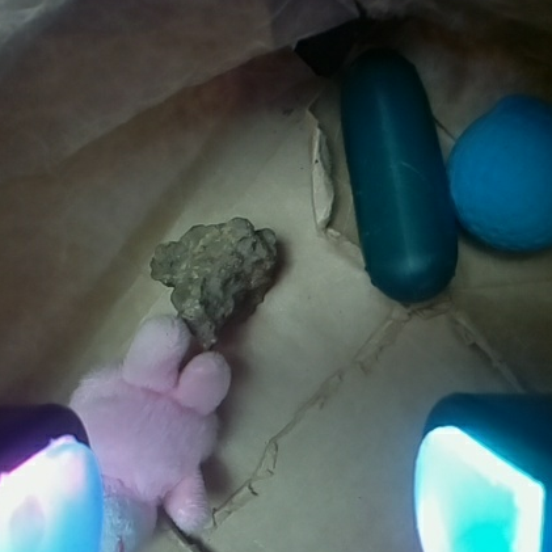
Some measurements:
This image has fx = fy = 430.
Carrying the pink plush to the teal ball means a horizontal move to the right in the frame.
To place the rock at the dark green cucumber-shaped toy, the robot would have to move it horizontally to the right in the image.
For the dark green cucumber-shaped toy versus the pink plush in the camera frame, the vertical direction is up.
